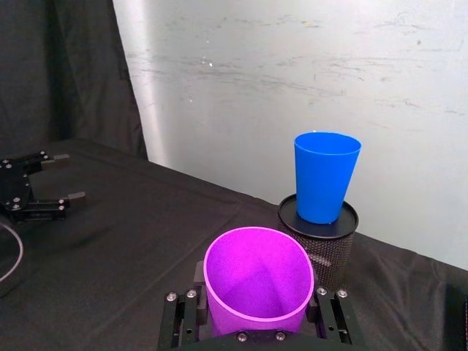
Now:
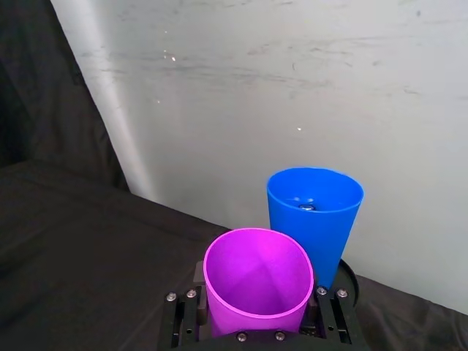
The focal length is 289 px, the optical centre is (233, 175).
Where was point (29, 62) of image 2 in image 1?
[88, 56]
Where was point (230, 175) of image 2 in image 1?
[248, 170]
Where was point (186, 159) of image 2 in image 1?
[209, 154]
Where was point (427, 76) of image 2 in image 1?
[424, 92]
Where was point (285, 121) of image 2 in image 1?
[303, 124]
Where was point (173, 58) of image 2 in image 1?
[211, 64]
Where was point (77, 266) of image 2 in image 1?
[131, 212]
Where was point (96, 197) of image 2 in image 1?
[140, 169]
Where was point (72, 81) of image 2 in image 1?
[119, 76]
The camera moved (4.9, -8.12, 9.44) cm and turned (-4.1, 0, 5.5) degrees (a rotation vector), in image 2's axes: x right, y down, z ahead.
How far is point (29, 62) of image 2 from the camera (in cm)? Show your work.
Same point in image 1: (88, 56)
Lens distortion: small
With the camera's turn undone = (88, 56) rotated by (4.1, 0, -5.5) degrees = (71, 46)
Disparity in x = 71 - 29 = 42 px
Pixels from centre = 71 - 233 = -162 px
Depth = (focal length * move right - pixels from centre * move ahead) / disparity = (289 * 4.9 - (-162) * 9.44) / 42 = (1416.1 - (-1529.28)) / 42 = 2945.38 / 42 = 70.1 cm
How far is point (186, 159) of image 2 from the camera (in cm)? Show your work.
Same point in image 1: (209, 154)
Lens distortion: small
With the camera's turn undone = (209, 154) rotated by (4.1, 0, -5.5) degrees = (206, 136)
Disparity in y = 136 - 159 = -23 px
Pixels from centre = 136 - 175 = -39 px
Depth = (focal length * move down - pixels from centre * move ahead) / disparity = (289 * (-8.12) - (-39) * 9.44) / (-23) = (-2346.68 - (-368.16)) / (-23) = -1978.52 / (-23) = 86.0 cm
